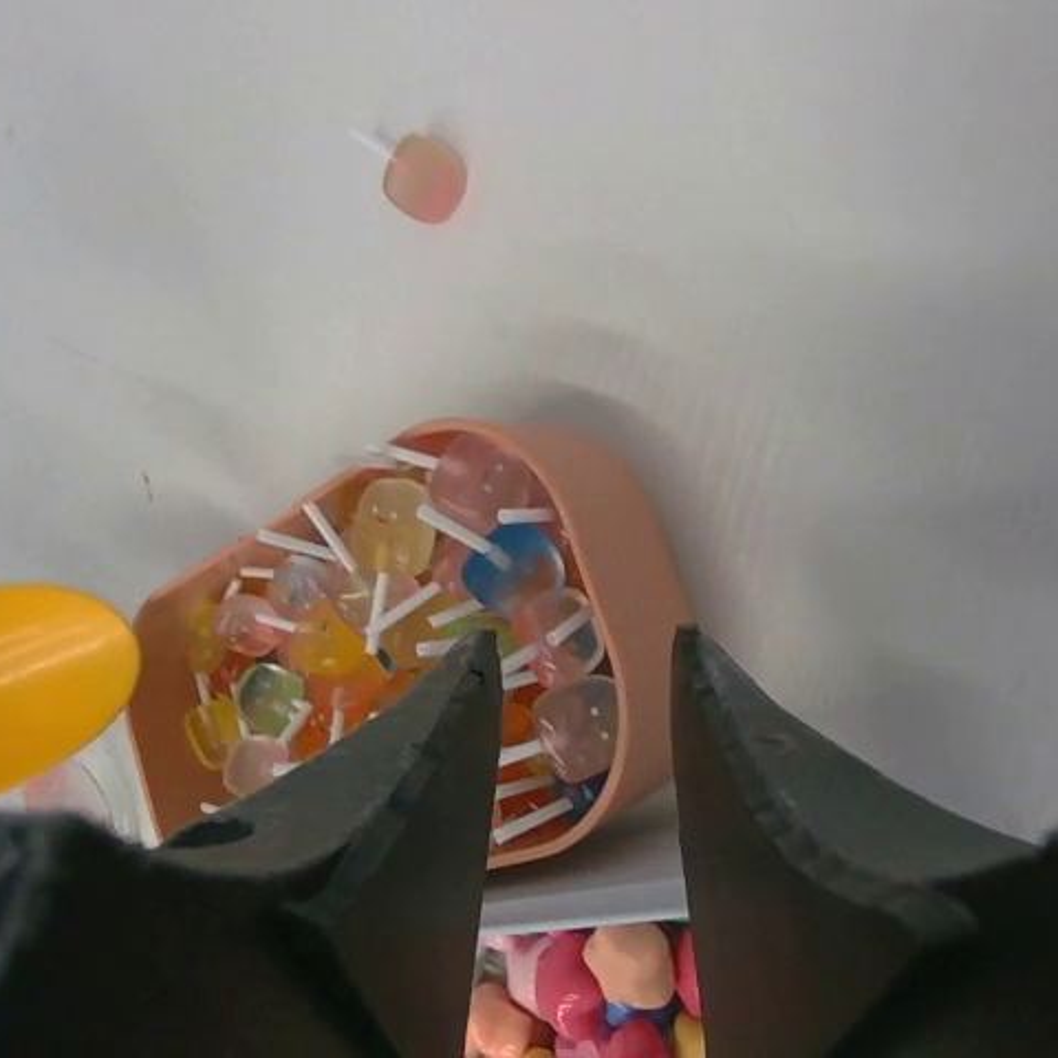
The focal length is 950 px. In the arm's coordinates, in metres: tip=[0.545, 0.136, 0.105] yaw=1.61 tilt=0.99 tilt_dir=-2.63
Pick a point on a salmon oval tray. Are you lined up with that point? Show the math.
Salmon oval tray: at (653, 605)
Spot straight below the gripper: (793, 602)
Offset right in the picture ≈ -0.023 m
Offset up in the picture ≈ 0.000 m
Picture right, in the arm's axes = (cos(yaw), sin(yaw)) = (cos(1.61), sin(1.61)) = (-0.039, 0.999)
Picture up, in the arm's axes = (-sin(yaw), cos(yaw)) = (-0.999, -0.039)
Move = offset right × picture right + offset up × picture up = -0.023 × (-0.039, 0.999) + 0.000 × (-0.999, -0.039) = (0.001, -0.023) m
New position = tip + move = (0.545, 0.136) + (0.001, -0.023) = (0.546, 0.113) m
Length of the move = √(0.001² + (-0.023)²) = 0.023 m
Lined up (within 0.02 m)? 0.023 ≥ 0.02, so no
